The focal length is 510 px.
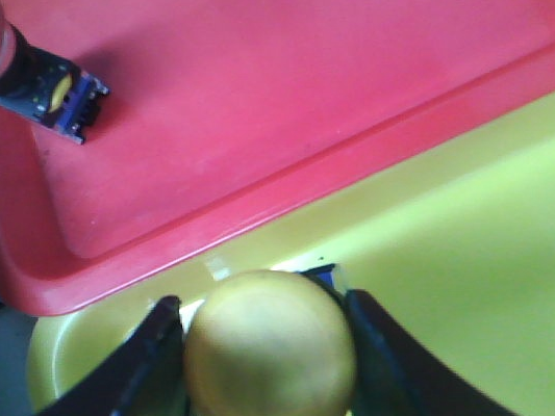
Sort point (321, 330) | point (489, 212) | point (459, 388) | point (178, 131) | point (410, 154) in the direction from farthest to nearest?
point (178, 131)
point (489, 212)
point (410, 154)
point (321, 330)
point (459, 388)

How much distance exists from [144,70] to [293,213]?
111mm

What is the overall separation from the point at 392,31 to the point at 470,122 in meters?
0.066

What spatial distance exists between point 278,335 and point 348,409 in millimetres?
19

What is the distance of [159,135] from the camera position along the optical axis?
234 millimetres

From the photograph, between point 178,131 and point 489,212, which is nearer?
point 489,212

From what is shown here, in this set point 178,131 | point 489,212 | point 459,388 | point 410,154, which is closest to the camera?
point 459,388

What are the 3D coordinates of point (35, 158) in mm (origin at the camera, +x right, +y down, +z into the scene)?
(-114, -23, 239)

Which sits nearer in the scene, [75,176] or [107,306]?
[107,306]

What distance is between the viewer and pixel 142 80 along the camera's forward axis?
24.1cm

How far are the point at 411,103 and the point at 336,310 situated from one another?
13.3 centimetres

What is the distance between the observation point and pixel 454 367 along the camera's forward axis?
0.200m

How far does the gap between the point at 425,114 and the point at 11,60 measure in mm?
150

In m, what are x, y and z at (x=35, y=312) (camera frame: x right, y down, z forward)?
(-0.093, 0.040, 0.198)

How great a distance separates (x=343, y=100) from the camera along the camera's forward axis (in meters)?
0.222

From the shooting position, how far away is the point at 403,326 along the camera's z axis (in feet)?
0.673

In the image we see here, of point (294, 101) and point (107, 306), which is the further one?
point (294, 101)

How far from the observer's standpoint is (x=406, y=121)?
0.188m

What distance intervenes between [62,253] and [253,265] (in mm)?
85

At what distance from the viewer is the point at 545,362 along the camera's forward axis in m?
0.195

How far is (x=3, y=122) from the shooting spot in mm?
233

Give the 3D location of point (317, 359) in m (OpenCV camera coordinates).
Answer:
(0.008, 0.030, 0.103)

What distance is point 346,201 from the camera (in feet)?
0.629
